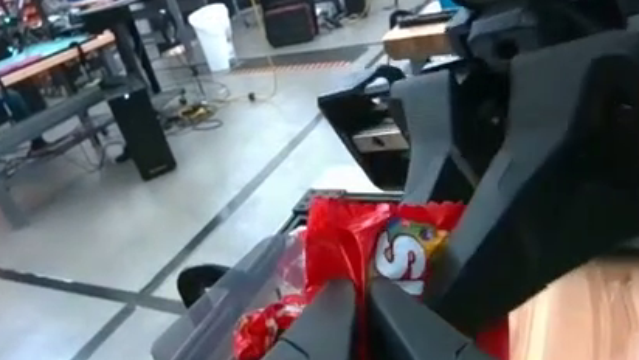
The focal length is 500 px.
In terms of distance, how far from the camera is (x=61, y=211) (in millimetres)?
3201

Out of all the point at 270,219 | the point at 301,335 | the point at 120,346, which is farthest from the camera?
the point at 270,219

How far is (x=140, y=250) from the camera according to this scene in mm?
2552

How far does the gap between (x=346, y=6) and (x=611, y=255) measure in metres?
5.528

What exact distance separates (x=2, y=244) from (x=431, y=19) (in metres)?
2.754

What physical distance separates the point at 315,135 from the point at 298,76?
152.1 centimetres

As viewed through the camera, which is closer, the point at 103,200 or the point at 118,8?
the point at 103,200

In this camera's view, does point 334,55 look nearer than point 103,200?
No

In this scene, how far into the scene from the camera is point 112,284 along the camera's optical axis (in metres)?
2.317

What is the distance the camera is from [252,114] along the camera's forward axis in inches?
160.92

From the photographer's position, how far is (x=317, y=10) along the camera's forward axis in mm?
5528

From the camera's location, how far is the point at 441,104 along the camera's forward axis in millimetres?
153

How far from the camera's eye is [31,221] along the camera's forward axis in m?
3.174

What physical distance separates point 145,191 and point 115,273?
0.920m

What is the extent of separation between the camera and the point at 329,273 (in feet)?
0.351

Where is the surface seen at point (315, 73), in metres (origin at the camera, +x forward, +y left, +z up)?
(4.709, 0.036, 0.970)

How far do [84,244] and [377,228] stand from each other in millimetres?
2952

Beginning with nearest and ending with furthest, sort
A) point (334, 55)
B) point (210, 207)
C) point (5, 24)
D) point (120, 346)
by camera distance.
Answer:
1. point (120, 346)
2. point (210, 207)
3. point (5, 24)
4. point (334, 55)

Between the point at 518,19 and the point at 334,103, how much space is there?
7.9cm

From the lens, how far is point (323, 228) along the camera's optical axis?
0.366 ft

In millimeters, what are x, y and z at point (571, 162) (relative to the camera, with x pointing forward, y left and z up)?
(123, -62, 4)

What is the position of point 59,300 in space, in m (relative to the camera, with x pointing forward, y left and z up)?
(2.287, 1.208, -0.559)

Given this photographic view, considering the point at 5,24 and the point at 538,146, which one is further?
the point at 5,24
